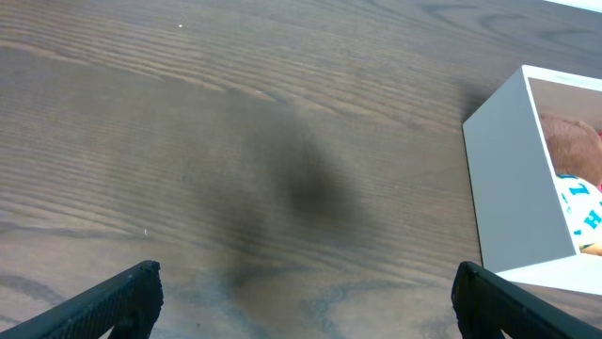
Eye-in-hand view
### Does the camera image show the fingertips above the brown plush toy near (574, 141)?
No.

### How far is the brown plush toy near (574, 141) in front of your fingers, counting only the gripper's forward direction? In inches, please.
Approx. 7.5in.

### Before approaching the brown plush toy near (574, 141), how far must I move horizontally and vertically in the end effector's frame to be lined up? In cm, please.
In the gripper's own frame, pointing the fingers straight at the brown plush toy near (574, 141) calls for a shift of 25.0cm right and 2.7cm down.

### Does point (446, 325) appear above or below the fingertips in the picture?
Point (446, 325) appears below the fingertips in the picture.

